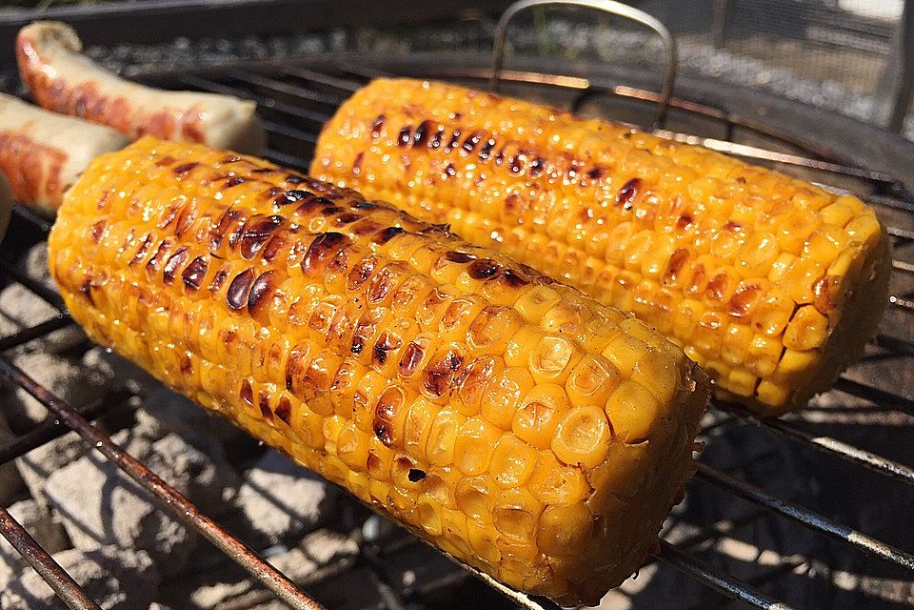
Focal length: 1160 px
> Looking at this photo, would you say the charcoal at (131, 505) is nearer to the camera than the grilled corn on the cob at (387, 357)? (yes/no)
No.
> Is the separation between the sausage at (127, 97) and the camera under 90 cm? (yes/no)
Yes.
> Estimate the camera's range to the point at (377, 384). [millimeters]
238 mm.
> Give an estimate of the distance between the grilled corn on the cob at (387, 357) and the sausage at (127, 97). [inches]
7.3 in.
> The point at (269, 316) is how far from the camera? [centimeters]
25.5 cm.
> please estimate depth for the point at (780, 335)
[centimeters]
26.9 cm.
